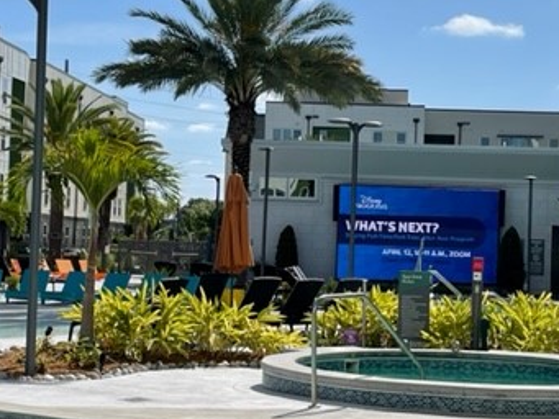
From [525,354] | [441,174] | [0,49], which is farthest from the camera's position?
[0,49]

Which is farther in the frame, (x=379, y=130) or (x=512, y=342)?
(x=379, y=130)

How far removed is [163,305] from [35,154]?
11.0ft

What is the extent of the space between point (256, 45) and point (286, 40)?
153cm

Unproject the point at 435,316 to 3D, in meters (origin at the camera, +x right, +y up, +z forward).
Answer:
(2.24, -1.54, 15.46)

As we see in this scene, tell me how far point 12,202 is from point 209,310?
2580 cm

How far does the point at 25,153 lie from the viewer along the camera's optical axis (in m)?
63.0

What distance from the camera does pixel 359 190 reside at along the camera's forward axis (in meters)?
39.6

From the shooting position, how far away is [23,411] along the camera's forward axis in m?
10.4

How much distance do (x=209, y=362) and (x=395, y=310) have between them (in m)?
3.38

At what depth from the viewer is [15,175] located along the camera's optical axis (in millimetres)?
40505

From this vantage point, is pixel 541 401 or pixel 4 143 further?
pixel 4 143

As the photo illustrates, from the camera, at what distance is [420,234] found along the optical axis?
39.1 metres

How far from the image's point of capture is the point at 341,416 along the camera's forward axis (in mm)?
10743

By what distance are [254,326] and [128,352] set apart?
206 centimetres

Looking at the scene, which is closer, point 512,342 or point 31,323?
point 31,323

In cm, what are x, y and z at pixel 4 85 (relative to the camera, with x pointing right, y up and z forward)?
(-1718, 774, 6867)

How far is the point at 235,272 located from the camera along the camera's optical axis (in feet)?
69.4

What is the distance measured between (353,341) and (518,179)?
1003 inches

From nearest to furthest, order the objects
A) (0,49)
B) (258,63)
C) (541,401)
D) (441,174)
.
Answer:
1. (541,401)
2. (258,63)
3. (441,174)
4. (0,49)

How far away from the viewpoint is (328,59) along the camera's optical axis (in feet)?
102

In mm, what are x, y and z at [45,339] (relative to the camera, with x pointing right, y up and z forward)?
(-3210, -1788, 15047)

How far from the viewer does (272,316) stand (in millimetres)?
16424
